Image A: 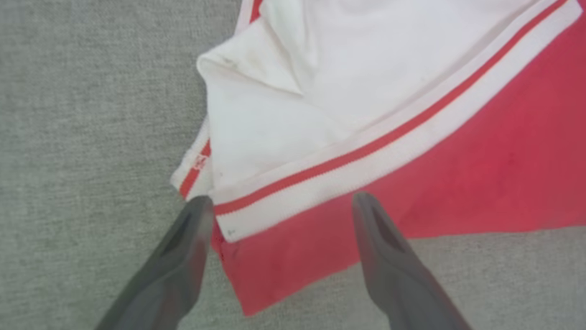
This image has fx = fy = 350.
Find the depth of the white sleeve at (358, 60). 139 mm.
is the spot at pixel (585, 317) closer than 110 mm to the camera No.
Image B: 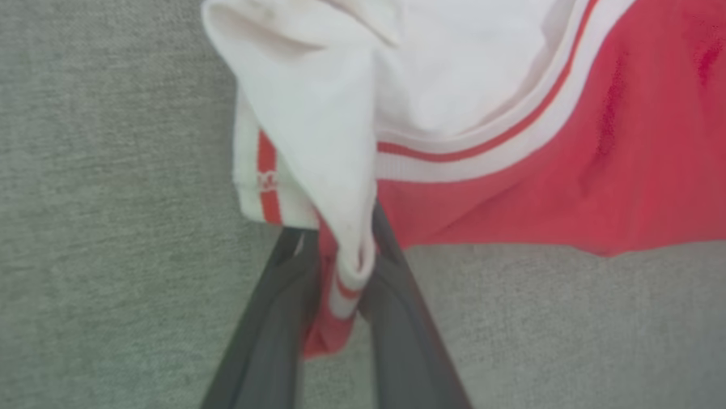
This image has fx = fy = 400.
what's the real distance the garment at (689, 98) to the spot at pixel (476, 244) 115 mm.
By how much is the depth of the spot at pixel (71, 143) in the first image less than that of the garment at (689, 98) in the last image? 34 mm.
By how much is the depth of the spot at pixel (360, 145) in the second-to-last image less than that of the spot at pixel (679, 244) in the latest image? 42 mm.
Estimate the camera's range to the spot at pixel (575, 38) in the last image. 131 mm.
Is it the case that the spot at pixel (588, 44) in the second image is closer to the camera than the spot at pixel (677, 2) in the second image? Yes.
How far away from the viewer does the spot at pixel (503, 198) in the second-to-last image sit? 157 mm.
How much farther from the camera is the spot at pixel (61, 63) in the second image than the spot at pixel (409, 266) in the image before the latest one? 24 mm.
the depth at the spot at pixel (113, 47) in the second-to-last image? 134 mm.
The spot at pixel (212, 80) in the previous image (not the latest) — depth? 128 mm.
